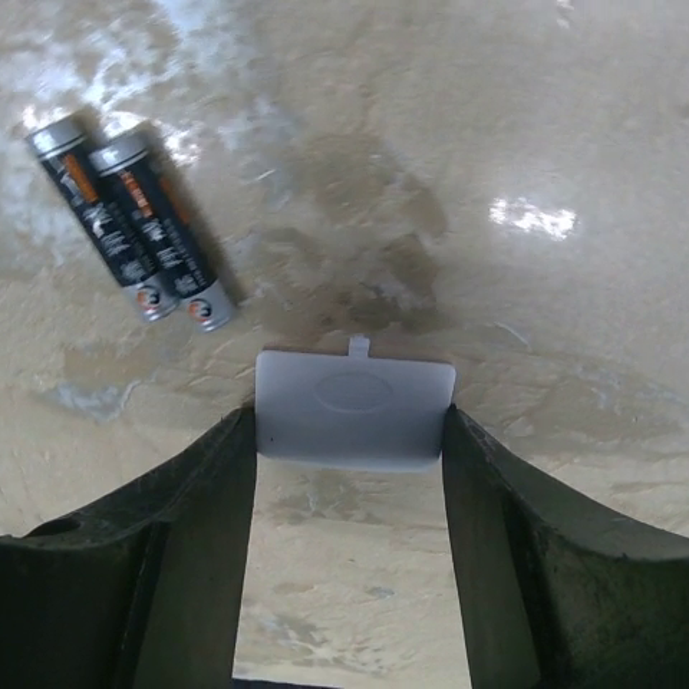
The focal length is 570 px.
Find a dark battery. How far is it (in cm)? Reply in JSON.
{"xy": [62, 147], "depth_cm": 10.3}
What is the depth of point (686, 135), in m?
0.109
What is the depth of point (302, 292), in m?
0.129
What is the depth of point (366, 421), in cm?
14.4
